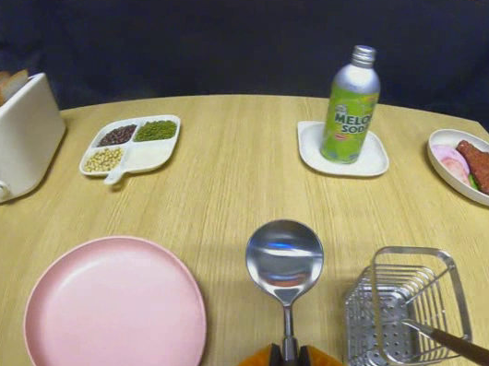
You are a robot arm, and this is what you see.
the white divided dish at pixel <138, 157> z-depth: 41 cm
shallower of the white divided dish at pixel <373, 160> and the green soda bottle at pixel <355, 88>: the green soda bottle
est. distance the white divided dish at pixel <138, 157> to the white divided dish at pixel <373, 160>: 36 cm
